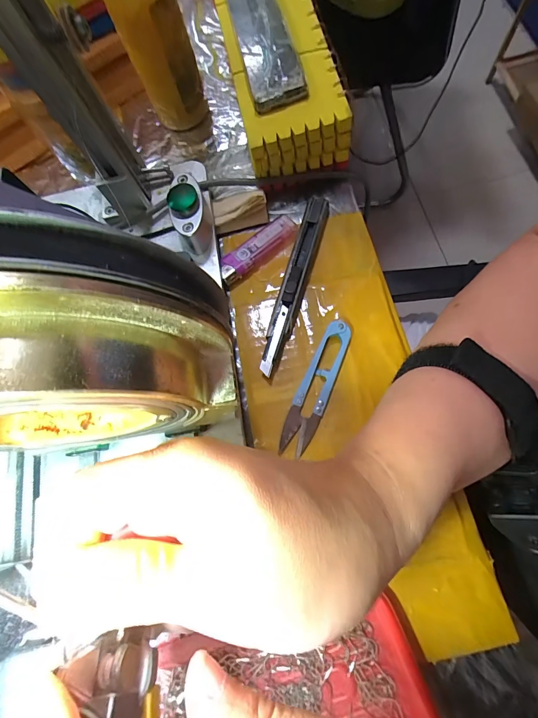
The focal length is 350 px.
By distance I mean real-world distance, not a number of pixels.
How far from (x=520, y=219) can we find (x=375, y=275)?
4.370 ft

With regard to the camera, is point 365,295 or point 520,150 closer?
point 365,295

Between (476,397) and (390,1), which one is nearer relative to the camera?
(476,397)

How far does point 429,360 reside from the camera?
0.634ft

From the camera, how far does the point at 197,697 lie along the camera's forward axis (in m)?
0.10

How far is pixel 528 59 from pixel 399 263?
0.82m

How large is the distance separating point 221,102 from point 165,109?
0.06 meters

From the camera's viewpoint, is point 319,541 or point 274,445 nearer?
point 319,541

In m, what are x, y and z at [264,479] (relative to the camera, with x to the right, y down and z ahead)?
(-0.001, 0.041, 0.117)

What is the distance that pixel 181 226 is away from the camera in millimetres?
264

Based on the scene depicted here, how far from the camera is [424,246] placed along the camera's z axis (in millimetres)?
1322

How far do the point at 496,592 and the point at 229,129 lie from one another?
0.44m

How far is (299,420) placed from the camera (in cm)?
24.8

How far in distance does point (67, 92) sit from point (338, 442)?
279 mm

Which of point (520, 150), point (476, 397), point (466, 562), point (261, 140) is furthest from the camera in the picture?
point (520, 150)

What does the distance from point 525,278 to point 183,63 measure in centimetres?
32.9

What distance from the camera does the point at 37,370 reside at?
8.1 centimetres

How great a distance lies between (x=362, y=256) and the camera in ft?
0.94

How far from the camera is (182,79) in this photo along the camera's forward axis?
1.034 ft

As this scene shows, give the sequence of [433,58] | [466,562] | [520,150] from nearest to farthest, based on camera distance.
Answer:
[466,562]
[433,58]
[520,150]

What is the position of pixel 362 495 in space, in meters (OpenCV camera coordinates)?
(0.035, 0.052, 0.131)

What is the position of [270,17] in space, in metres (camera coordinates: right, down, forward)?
(0.002, -0.288, 0.293)

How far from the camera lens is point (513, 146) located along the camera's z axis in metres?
1.27
